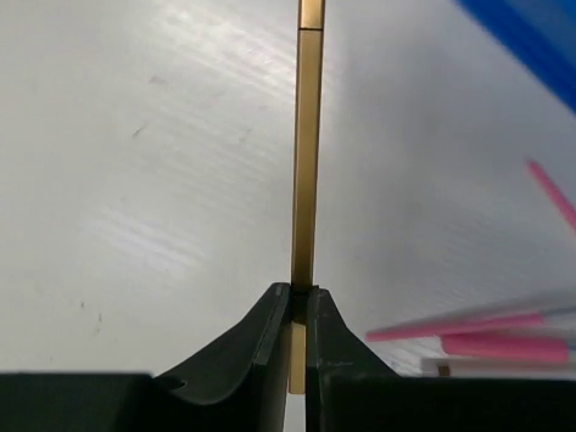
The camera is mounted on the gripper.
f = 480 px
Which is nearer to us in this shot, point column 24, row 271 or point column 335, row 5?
point column 335, row 5

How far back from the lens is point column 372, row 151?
around 21.6 centimeters

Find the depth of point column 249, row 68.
around 21.6 centimeters

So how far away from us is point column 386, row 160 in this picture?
around 21.6 centimeters

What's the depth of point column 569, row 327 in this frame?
around 22.0 centimeters

